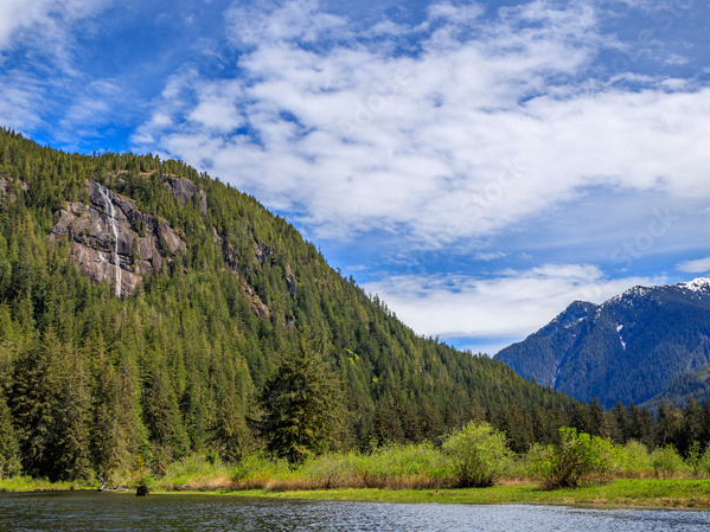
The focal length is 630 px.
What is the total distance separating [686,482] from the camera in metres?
65.1

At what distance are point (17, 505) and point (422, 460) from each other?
4660cm

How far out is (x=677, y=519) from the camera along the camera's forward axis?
148 feet

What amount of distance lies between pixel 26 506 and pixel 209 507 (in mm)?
20137

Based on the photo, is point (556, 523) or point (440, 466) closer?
point (556, 523)

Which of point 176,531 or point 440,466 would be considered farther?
point 440,466

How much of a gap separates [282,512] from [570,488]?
112 ft

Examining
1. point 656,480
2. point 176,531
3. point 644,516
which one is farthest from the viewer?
point 656,480

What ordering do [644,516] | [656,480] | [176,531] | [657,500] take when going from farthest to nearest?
[656,480], [657,500], [644,516], [176,531]

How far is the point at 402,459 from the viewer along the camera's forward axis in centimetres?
7977

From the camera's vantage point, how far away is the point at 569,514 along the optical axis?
49232 millimetres

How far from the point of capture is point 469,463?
7552 cm

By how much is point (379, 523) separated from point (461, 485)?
3436 cm

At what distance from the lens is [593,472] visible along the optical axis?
7294cm

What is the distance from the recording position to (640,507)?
55.5 metres

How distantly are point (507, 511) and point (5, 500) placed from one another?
60.8 meters

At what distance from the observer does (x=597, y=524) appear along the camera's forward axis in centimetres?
4222

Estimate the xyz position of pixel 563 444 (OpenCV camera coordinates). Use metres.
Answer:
(22.71, 19.80, 70.01)

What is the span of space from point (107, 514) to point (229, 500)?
20053 millimetres

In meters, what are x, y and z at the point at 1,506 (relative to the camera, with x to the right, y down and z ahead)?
(-37.13, 25.41, 64.03)

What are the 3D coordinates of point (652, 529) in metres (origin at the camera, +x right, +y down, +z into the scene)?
(18.08, 16.18, 39.32)

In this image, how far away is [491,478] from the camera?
3013 inches
